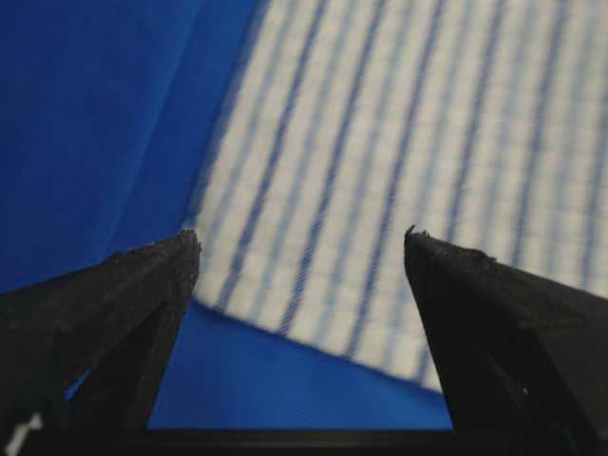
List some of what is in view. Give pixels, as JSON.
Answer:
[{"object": "towel", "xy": [399, 142]}]

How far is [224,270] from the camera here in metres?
0.273

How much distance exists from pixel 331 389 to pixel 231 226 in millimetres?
86

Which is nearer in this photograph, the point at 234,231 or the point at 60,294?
the point at 60,294

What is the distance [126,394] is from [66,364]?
36 millimetres

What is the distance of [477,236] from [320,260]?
69mm

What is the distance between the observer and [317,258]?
270 millimetres

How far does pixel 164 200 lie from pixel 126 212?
1.9 cm

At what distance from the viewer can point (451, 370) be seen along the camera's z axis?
0.429 feet

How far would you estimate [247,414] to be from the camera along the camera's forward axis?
0.250 meters

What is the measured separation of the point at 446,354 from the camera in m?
0.134

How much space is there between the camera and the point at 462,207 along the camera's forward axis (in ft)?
0.886

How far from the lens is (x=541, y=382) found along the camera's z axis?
0.287 feet

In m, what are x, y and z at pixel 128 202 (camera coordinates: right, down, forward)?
(-0.079, -0.010, 0.290)

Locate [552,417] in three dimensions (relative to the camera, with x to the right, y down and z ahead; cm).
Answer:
(3.7, 2.8, 8.6)

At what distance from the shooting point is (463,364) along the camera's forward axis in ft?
0.429

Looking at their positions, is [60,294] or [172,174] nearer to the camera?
[60,294]
